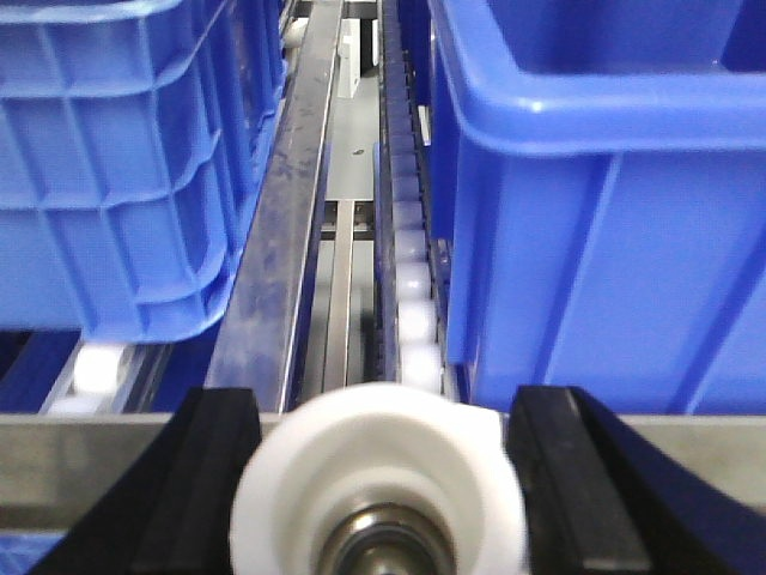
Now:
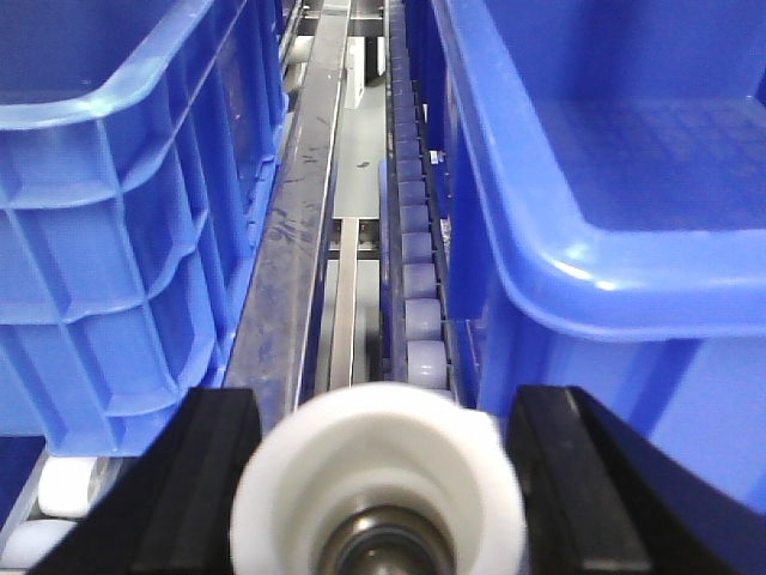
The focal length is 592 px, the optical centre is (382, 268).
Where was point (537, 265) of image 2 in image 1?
[484, 102]
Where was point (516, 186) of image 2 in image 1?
[473, 56]
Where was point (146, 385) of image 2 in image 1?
[170, 275]
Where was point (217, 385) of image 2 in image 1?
[229, 287]
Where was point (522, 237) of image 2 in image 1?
[475, 85]
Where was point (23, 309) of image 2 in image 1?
[69, 196]
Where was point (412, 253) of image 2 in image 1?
[401, 195]
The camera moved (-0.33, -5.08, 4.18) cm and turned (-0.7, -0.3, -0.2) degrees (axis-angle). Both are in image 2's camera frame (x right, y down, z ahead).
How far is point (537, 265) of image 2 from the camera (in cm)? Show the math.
Same point in image 1: (484, 102)
Lens distortion: small
Without the rotation = (484, 102) rotated by (0.7, 0.3, 0.2) degrees = (488, 94)
Parallax in y = 94 - 265 = -171 px
Pixels from centre = 94 - 268 = -174 px
Depth = (focal length * move down - pixels from centre * move ahead) / parallax = (592 * (-5.08) - (-174) * 4.18) / (-171) = (-3007.36 - (-727.32)) / (-171) = -2280.04 / (-171) = 13.3 cm
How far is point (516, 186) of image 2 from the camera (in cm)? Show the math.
Same point in image 1: (473, 56)
Lens distortion: small
Without the rotation = (473, 56) rotated by (0.7, 0.3, 0.2) degrees = (477, 48)
Parallax in y = 48 - 186 = -138 px
Pixels from centre = 48 - 268 = -220 px
Depth = (focal length * move down - pixels from centre * move ahead) / parallax = (592 * (-5.08) - (-220) * 4.18) / (-138) = (-3007.36 - (-919.6)) / (-138) = -2087.76 / (-138) = 15.1 cm
